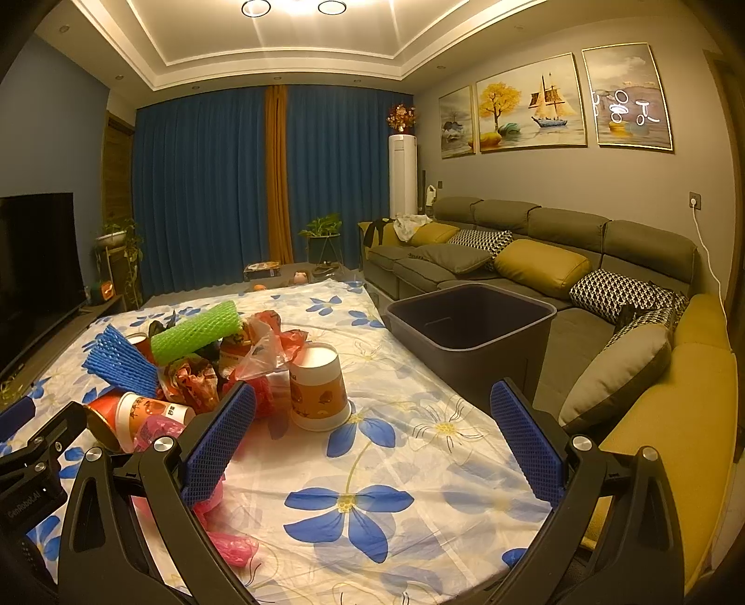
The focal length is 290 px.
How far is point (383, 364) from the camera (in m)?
0.418
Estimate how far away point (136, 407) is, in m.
0.208
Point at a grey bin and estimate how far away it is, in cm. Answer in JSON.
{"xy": [470, 326], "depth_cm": 58.5}
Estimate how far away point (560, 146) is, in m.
1.546
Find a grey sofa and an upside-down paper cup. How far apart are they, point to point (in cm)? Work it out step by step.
Grey sofa: at (565, 228), depth ≈ 152.7 cm
Upside-down paper cup: at (319, 393), depth ≈ 27.9 cm
Offset in the image plane ≈ 145.7 cm
Depth offset = 152.7 - 27.9 = 124.8 cm
Straight-line distance = √(offset in the image plane² + depth offset²) = √(145.7² + 124.8²) = 191.8 cm
